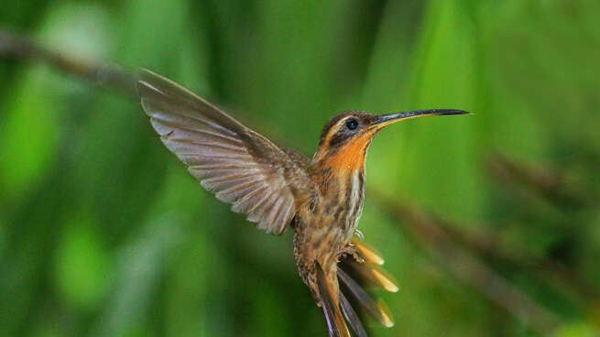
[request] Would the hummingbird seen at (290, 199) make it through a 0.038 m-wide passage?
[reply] no
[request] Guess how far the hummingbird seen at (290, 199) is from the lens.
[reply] 18.5 in
